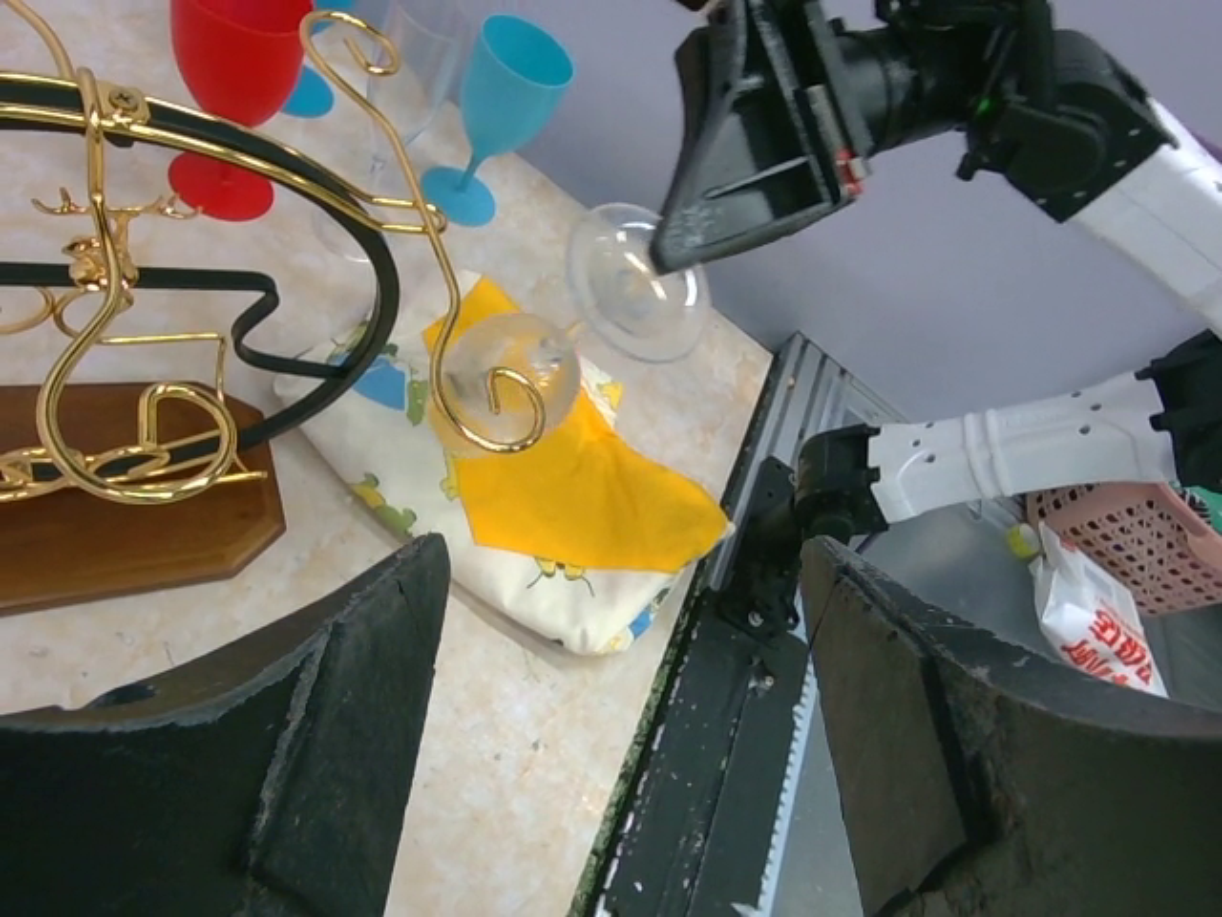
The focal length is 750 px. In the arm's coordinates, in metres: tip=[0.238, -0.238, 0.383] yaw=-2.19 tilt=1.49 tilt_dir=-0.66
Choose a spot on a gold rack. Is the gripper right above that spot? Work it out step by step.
Gold rack: at (107, 262)
Where the gripper would land: (343, 823)
Offset right in the picture ≈ -0.140 m
Offset up in the picture ≈ 0.117 m
Picture right, in the arm's axes = (cos(yaw), sin(yaw)) = (cos(-2.19), sin(-2.19)) = (-0.580, -0.814)
Picture up, in the arm's axes = (-sin(yaw), cos(yaw)) = (0.814, -0.580)
Move = offset right · picture right + offset up · picture up = -0.140 · (-0.580, -0.814) + 0.117 · (0.814, -0.580) = (0.176, 0.046) m
Goal = tip + move = (0.238, -0.238) + (0.176, 0.046) = (0.414, -0.192) m
Distance to move = √(0.176² + 0.046²) = 0.182 m
Lined up (within 0.02 m)? 0.182 ≥ 0.02, so no
